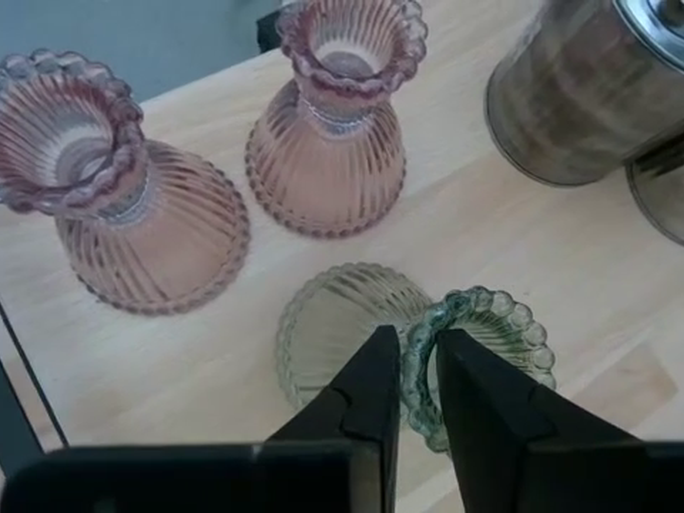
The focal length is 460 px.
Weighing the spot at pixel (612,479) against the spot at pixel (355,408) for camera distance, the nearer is the spot at pixel (612,479).
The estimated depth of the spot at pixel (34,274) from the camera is 18.3 centimetres.
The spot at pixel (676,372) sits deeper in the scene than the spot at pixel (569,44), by 20.3 centimetres.
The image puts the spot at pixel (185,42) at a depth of 129.3 centimetres.
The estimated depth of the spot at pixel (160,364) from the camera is 18.2 centimetres.
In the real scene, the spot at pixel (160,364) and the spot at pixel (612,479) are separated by 17.3 centimetres, point to point.
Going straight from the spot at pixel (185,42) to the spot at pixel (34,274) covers 129.7 centimetres.
